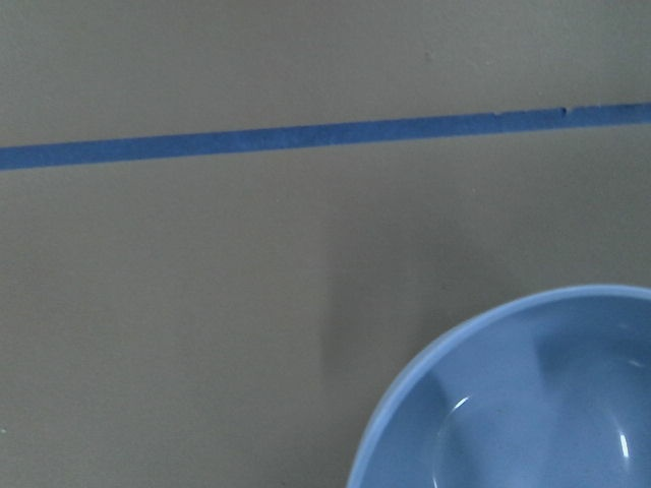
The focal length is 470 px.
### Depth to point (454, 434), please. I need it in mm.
I'd estimate 195 mm.

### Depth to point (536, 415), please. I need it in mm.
I'd estimate 196 mm.

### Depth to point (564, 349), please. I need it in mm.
I'd estimate 195 mm.

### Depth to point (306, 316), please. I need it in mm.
I'd estimate 204 mm.

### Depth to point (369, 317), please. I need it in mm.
I'd estimate 205 mm.

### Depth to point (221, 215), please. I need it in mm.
I'd estimate 205 mm.

